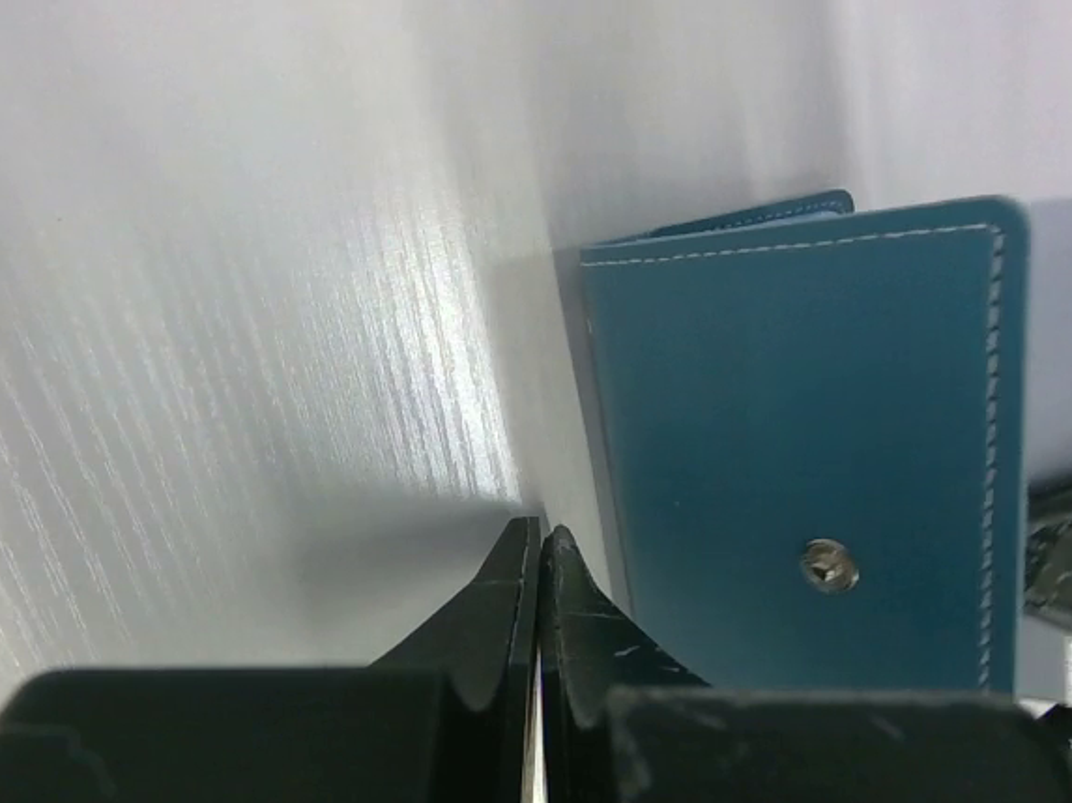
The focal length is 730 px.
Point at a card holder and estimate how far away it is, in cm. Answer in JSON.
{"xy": [811, 364], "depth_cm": 11.1}
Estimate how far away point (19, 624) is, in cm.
11.1
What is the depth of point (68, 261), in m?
0.11
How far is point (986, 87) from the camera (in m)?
0.20
